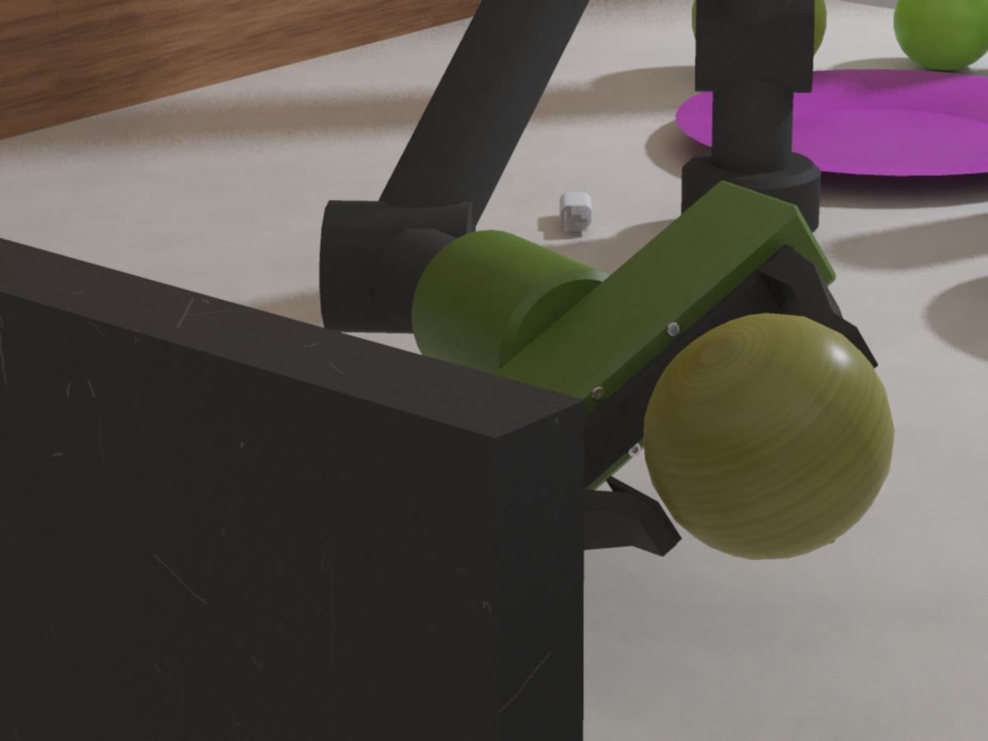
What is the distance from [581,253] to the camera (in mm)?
1348

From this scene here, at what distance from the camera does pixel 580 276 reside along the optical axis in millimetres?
966

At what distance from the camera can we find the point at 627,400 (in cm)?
91.8

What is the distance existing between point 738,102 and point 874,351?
187 millimetres

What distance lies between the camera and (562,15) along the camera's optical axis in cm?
112.4

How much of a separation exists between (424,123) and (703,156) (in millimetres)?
308

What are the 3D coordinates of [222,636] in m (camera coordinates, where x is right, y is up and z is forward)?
(-0.043, -0.042, 0.441)

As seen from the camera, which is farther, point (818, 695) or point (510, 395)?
point (818, 695)

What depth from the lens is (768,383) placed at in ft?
2.715

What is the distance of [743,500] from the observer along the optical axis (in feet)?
2.721

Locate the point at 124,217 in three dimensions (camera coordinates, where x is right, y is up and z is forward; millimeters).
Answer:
(-188, 78, 1413)

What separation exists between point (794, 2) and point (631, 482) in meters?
0.352

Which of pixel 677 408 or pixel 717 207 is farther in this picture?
pixel 717 207

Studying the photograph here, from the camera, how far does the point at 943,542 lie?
1.010 meters

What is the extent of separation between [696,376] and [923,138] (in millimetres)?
724

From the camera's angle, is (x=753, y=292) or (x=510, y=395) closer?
(x=510, y=395)

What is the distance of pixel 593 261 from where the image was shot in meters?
1.336
